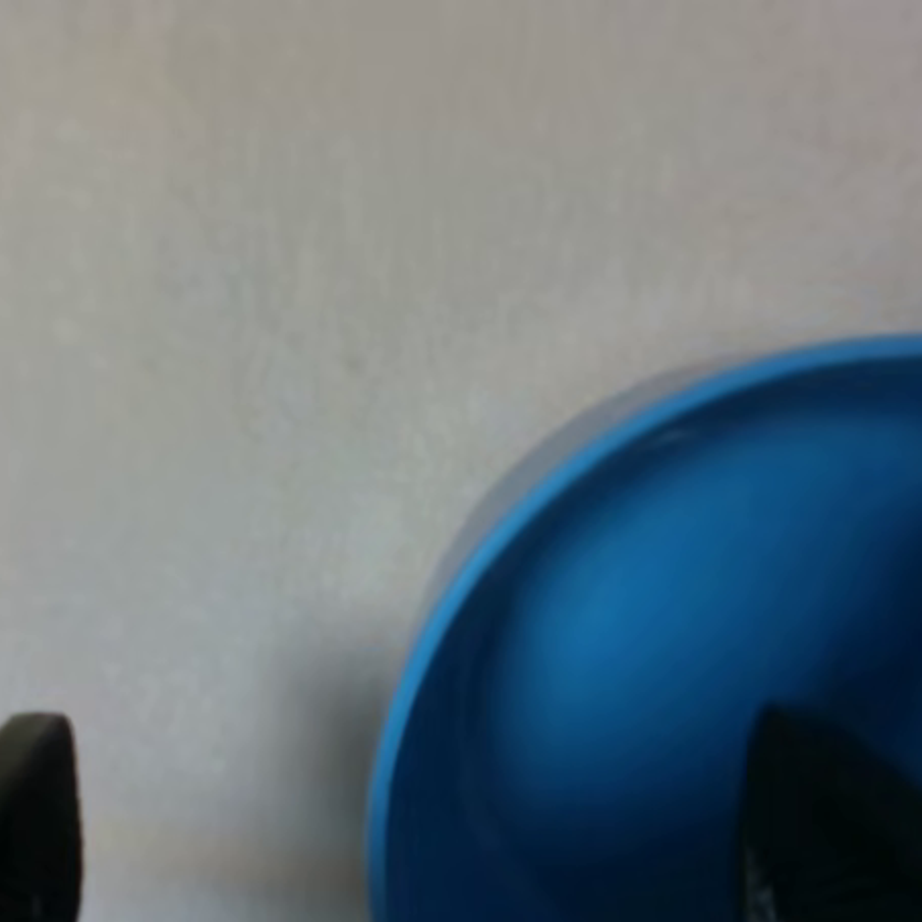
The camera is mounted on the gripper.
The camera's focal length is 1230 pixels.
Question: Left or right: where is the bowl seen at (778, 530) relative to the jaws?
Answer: Right.

